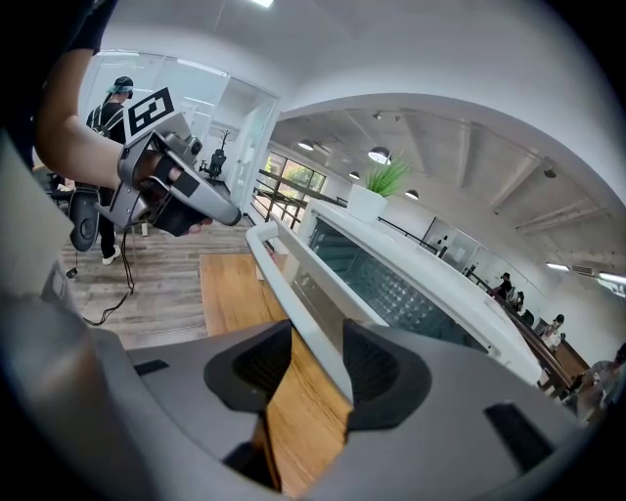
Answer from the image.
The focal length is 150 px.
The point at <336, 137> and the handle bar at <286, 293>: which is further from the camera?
the point at <336, 137>
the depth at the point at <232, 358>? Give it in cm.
~5.2 cm
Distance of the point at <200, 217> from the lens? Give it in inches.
~5.8 in
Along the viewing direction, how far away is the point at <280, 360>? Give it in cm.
~8.8 cm
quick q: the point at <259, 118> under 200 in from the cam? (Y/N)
Y
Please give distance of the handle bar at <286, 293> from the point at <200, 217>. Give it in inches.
~5.4 in
